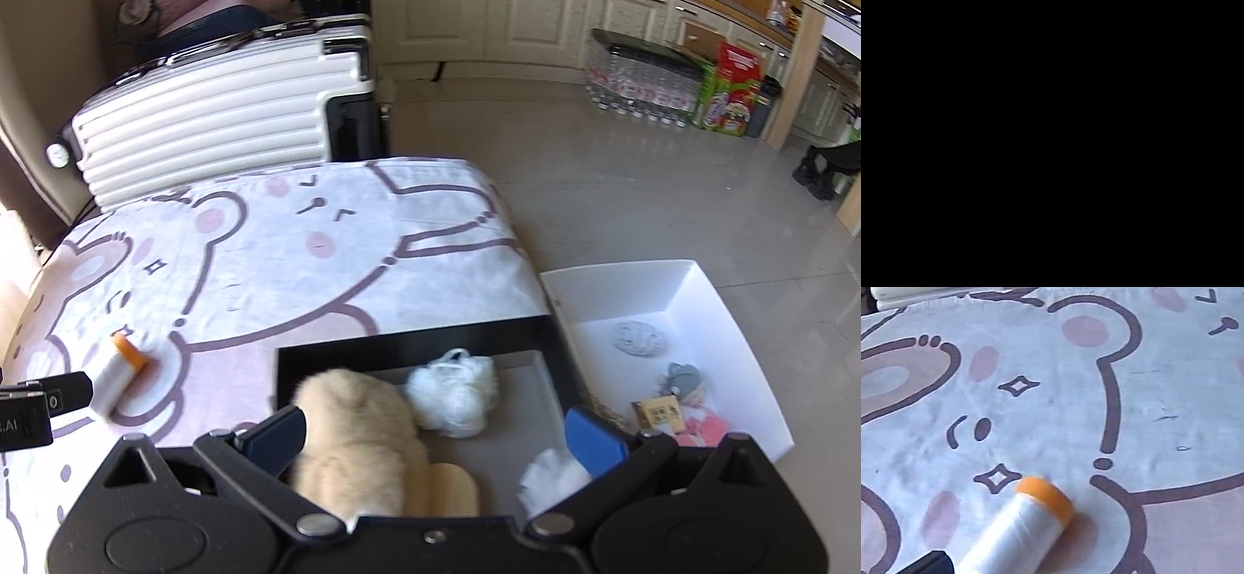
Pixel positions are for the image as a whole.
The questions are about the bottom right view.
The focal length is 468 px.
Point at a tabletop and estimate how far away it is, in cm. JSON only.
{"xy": [1234, 391], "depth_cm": 40.7}
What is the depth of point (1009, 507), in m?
0.295
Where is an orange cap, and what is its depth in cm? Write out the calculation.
Position in the image: (1045, 497)
Opposite edges: (1021, 478), (1073, 515)
Span in the image = √((1073 - 1021)² + (515 - 478)²) = 64 px
Actual span ≈ 4.2 cm
Depth = focal length × actual span / span in the image = 468 × 4.2 / 64 = 30.7 cm
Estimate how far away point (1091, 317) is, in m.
0.472
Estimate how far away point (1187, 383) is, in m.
0.415
